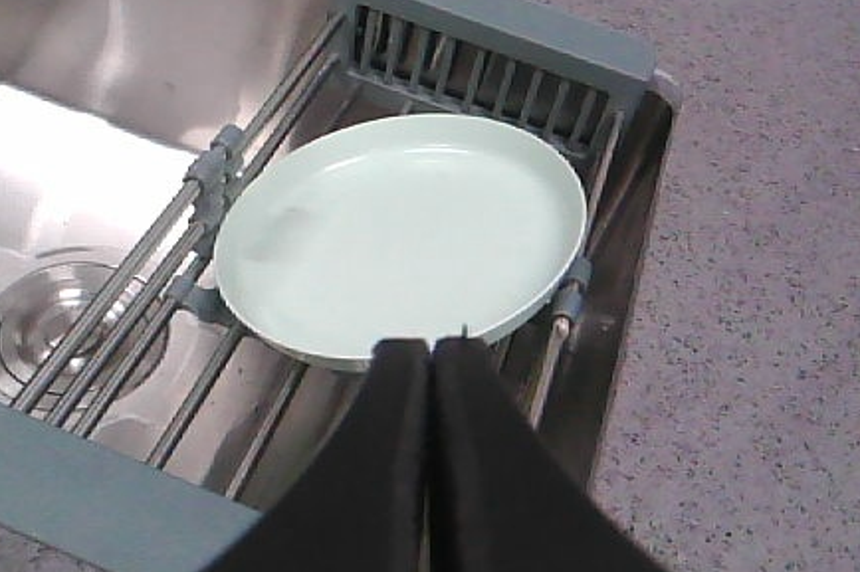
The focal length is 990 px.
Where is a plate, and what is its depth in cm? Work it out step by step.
Pixel: (429, 226)
Endpoints: (216, 278), (584, 198)
Size in pixels = √((584 - 216)² + (278 - 198)²) = 377 px
True size ≈ 17.8 cm
Distance from the camera = focal length × true size / size in pixels = 990 × 17.8 / 377 = 46.7 cm
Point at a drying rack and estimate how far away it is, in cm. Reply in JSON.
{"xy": [411, 38], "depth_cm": 58.8}
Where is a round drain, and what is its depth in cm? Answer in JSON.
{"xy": [36, 309], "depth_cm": 60.8}
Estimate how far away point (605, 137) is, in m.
0.57
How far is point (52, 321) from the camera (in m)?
0.60
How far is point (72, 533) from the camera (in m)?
0.31
